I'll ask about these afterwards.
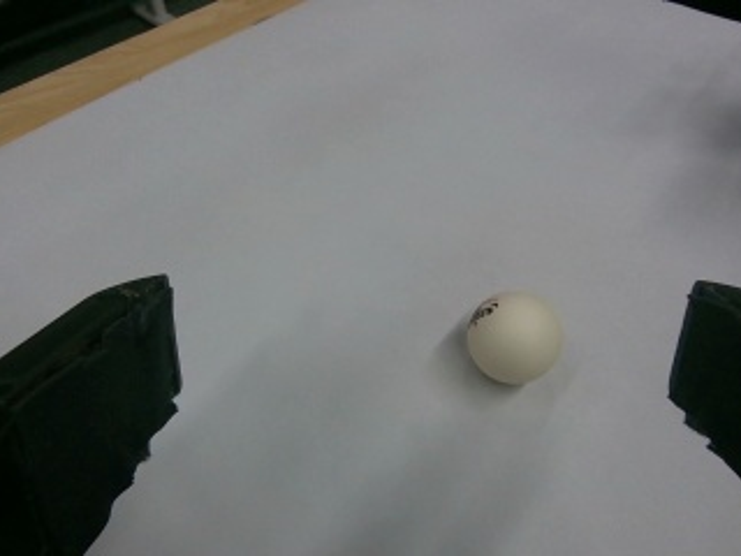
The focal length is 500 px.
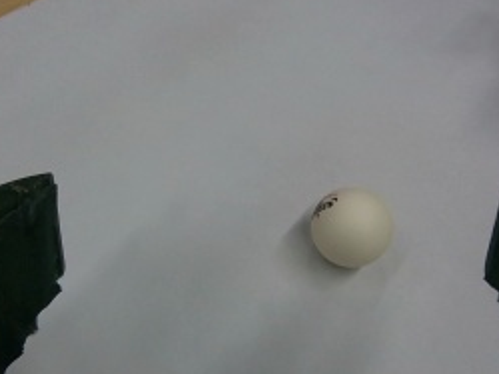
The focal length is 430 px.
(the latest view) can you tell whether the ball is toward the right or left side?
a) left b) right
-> b
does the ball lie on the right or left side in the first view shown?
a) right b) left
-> a
